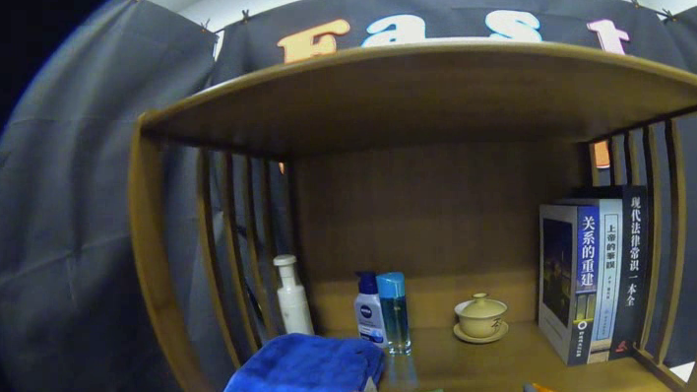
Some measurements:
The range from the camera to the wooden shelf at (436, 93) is 0.294 m.
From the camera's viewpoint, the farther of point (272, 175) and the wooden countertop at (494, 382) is point (272, 175).
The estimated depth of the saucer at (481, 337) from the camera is 0.408 m.
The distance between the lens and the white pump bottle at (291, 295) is 0.470 m.
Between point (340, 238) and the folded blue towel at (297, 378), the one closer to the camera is the folded blue towel at (297, 378).
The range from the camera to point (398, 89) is 0.285 m.
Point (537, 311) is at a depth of 0.457 m.
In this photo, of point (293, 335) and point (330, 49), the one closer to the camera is point (293, 335).
